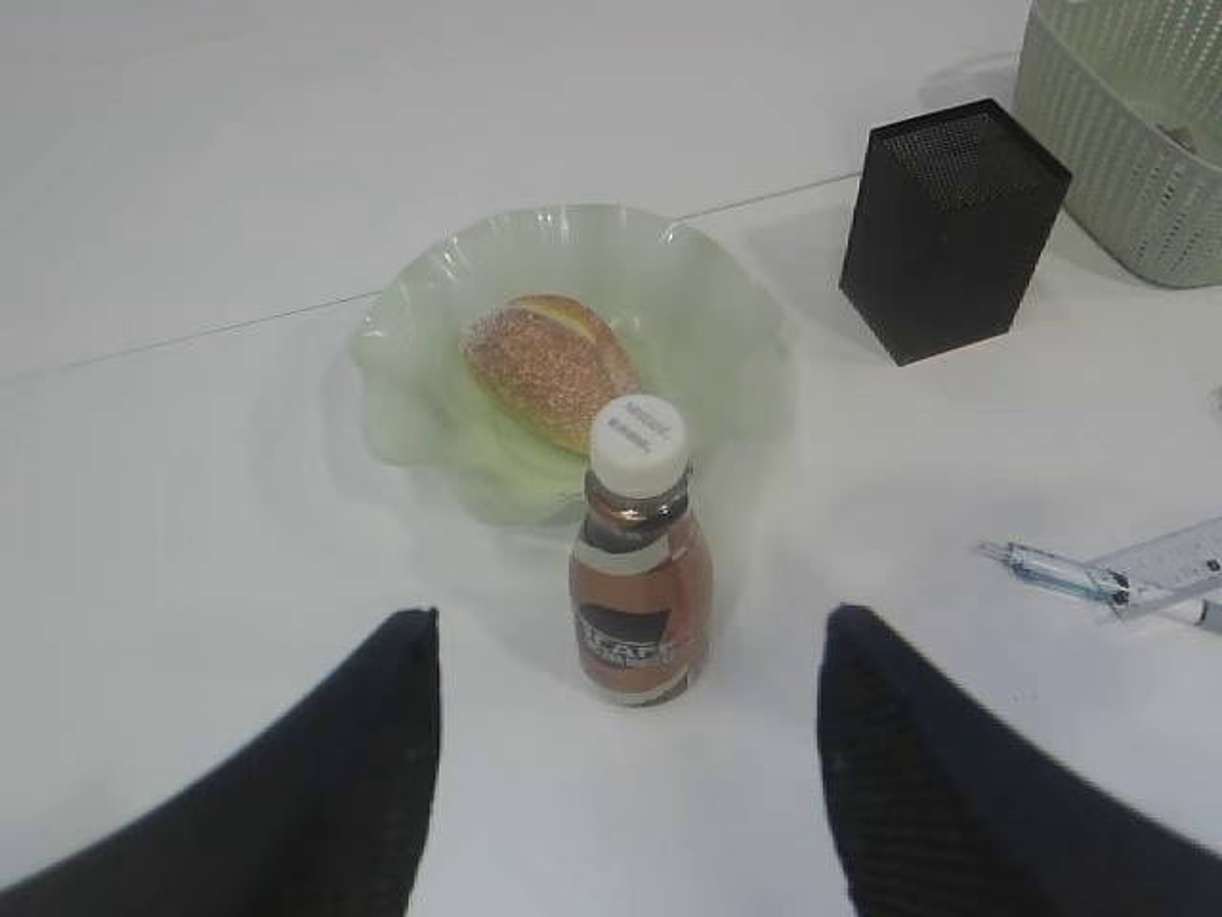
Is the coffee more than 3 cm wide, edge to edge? yes
